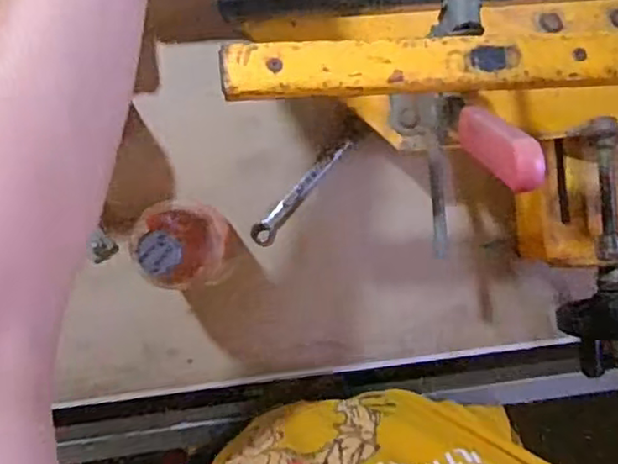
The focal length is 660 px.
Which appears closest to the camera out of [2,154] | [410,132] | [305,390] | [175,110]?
[2,154]

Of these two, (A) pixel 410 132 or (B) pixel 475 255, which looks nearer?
(A) pixel 410 132

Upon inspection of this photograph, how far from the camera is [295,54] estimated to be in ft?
1.250

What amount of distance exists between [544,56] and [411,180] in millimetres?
227

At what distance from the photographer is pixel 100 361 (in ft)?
1.932

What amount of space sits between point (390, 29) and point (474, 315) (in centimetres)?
27.1

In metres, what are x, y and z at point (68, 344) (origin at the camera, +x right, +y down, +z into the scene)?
(-0.203, 0.095, 0.581)

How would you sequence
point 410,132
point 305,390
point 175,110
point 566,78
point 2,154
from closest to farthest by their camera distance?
point 2,154 < point 566,78 < point 410,132 < point 175,110 < point 305,390

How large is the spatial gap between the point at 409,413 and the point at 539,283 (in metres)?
0.207

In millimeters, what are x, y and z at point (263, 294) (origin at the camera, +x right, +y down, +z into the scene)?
(-40, 56, 597)

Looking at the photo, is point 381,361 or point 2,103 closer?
point 2,103

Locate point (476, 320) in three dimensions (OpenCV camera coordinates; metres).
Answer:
(0.158, 0.084, 0.614)

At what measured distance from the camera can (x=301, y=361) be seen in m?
0.597

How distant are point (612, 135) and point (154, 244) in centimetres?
36.8

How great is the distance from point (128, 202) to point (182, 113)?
91 millimetres

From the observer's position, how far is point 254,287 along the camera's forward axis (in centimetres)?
59.7

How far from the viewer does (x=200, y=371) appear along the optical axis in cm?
59.6

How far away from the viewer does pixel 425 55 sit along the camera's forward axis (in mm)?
384

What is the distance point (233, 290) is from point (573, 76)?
13.43 inches

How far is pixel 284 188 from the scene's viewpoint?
1.979ft

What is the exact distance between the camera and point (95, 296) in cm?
58.7

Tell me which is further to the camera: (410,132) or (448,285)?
(448,285)

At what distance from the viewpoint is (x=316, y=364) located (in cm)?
59.9
